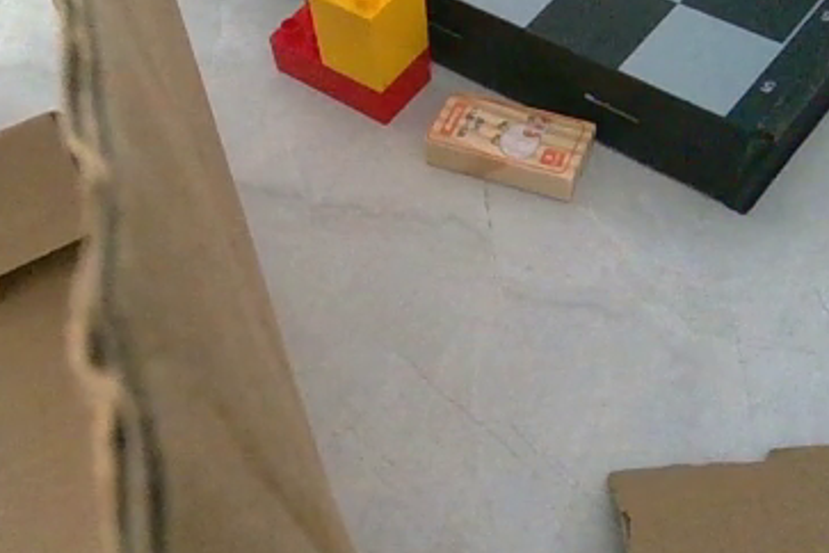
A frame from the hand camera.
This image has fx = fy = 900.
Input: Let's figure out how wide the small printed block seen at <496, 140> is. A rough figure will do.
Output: 31 millimeters
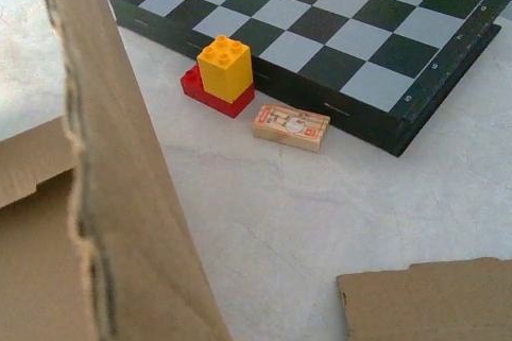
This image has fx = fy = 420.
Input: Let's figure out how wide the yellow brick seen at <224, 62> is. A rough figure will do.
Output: 52 millimeters
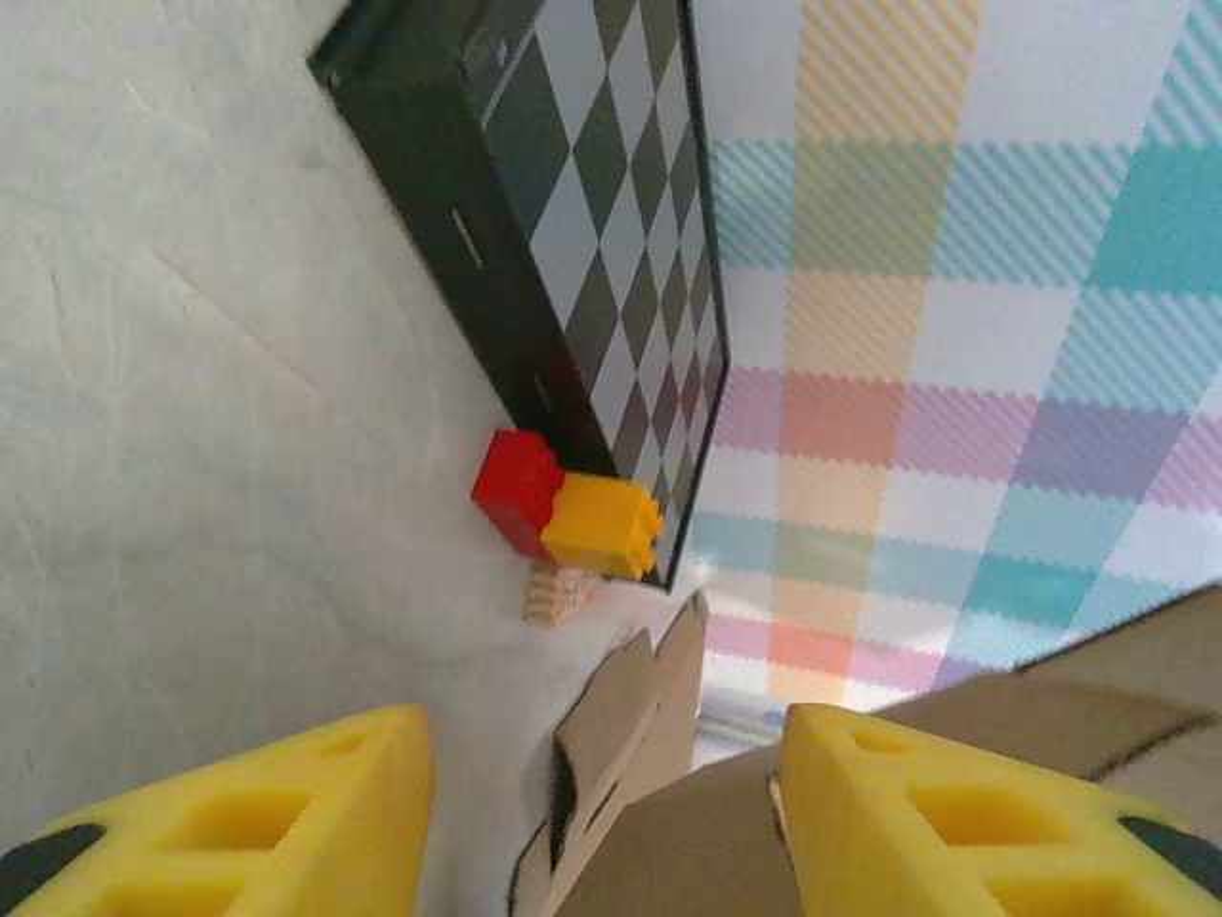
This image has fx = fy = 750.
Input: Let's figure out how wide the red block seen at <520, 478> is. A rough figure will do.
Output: 32 millimeters
